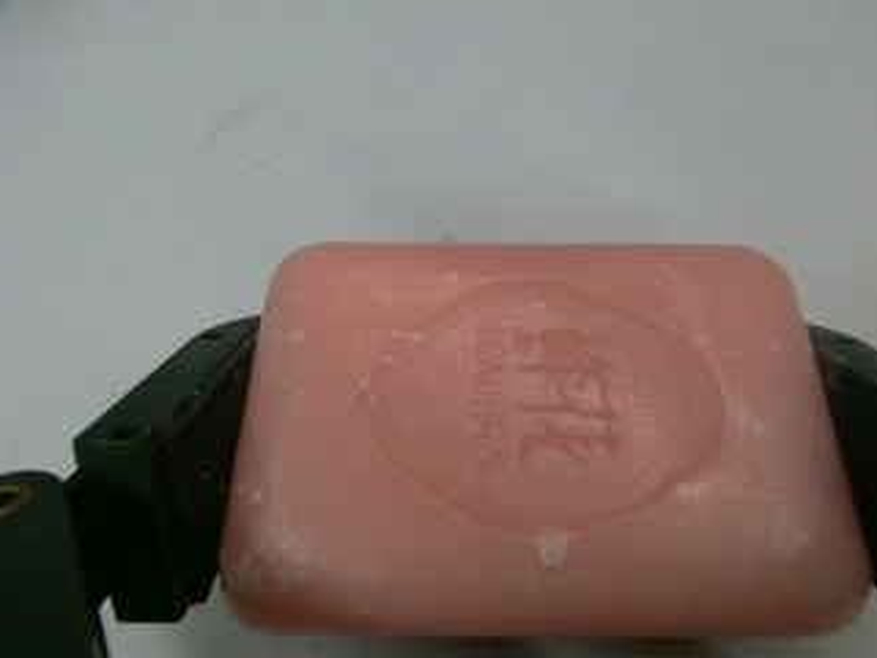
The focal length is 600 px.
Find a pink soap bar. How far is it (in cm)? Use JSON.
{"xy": [546, 440], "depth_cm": 7.0}
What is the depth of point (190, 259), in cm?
13.3
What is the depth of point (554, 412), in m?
0.072
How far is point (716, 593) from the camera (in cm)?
6.4
